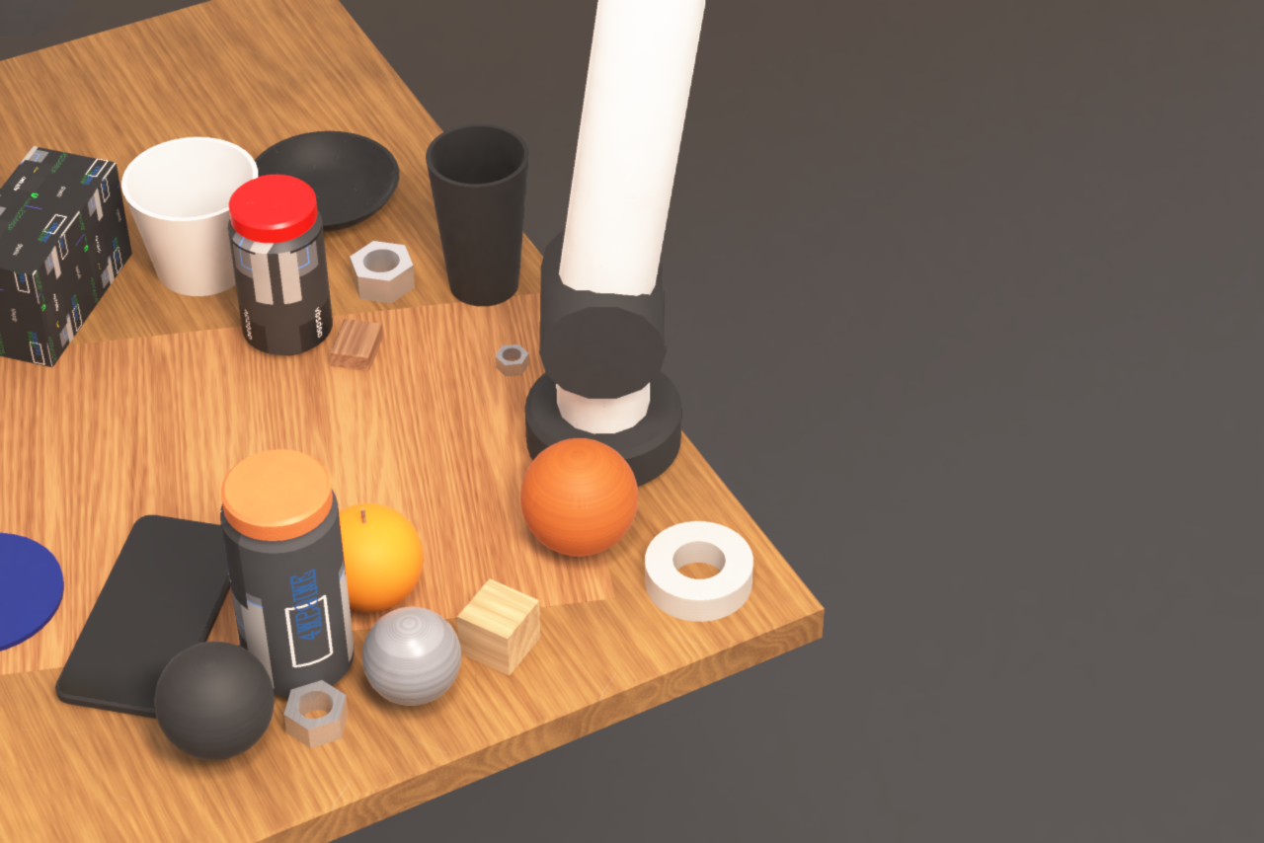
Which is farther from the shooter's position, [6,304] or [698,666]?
[6,304]

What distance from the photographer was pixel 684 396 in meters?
2.79

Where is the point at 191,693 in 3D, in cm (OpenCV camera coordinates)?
(-24.3, 15.0, 141.4)

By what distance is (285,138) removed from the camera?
1.88m

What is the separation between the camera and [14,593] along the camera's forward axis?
154.5cm

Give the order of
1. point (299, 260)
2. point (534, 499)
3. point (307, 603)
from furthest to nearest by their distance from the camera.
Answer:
point (299, 260) → point (534, 499) → point (307, 603)

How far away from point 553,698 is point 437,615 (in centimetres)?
8.4

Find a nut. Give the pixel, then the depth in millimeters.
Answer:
(311,702), 1479 millimeters

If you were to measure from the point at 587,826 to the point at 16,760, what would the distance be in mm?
980

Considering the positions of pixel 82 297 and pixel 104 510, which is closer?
pixel 104 510

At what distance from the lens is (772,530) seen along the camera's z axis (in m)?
2.65

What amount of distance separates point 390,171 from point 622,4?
462 millimetres

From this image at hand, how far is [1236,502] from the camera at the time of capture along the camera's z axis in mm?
2674

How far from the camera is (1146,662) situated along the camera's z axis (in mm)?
2515

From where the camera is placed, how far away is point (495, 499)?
1.61 metres

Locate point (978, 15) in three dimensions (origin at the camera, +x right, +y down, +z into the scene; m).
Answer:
(0.446, -0.524, 3.315)

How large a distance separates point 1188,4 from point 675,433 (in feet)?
6.34

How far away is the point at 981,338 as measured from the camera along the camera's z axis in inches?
112.65
